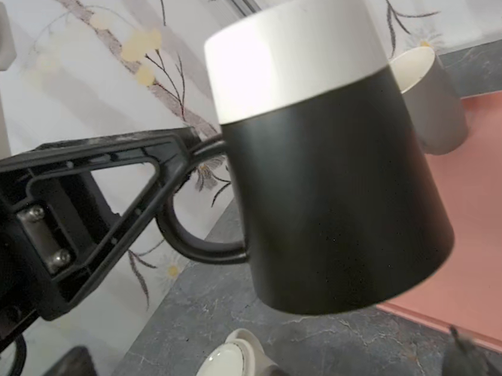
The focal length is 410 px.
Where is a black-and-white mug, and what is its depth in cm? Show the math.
Position in the image: (324, 165)
Opposite edges: (229, 26), (337, 311)
Span in the image = √((337 − 229)² + (311 − 26)²) = 305 px
Real span ≈ 10.0 cm
Distance from the camera = focal length × real span / span in the image = 410 × 10.0 / 305 = 13.4 cm
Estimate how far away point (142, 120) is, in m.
0.784
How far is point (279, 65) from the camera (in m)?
0.136
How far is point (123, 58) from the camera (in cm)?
77.0
